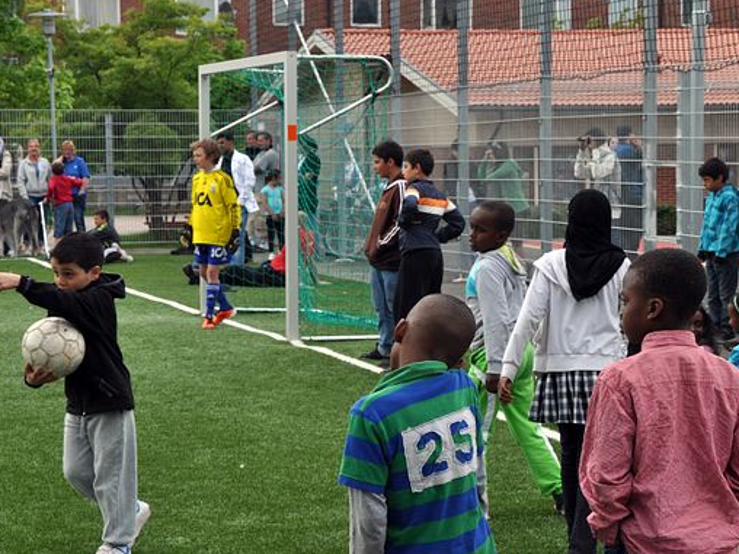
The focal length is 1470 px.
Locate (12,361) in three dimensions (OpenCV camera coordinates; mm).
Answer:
(-3118, 737, 12911)

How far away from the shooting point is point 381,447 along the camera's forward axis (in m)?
3.97

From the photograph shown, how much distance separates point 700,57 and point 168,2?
30025mm

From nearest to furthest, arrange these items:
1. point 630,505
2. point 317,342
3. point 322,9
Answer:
point 630,505
point 317,342
point 322,9

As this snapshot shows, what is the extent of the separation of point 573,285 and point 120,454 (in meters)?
2.09

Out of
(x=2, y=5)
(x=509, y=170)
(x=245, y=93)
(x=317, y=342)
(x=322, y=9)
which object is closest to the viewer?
(x=317, y=342)

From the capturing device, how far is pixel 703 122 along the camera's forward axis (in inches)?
555

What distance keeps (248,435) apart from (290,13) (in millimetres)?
15158

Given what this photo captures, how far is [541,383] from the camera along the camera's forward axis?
630 centimetres

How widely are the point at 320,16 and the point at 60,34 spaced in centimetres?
2053

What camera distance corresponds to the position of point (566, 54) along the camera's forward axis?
1602 centimetres

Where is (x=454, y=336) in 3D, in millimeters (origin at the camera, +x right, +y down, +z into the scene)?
(242, 170, 4171)

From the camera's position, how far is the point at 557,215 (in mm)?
16415

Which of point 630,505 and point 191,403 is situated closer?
point 630,505

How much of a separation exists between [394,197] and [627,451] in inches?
304

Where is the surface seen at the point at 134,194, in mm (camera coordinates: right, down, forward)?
(-4463, -1576, 28014)

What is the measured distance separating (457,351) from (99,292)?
101 inches

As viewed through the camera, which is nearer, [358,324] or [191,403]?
[191,403]

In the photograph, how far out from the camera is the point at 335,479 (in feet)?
26.7

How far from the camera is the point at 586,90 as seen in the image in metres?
15.7

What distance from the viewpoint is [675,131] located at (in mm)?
14450

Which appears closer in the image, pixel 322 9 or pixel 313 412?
pixel 313 412

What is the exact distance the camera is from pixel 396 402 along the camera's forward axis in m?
4.00
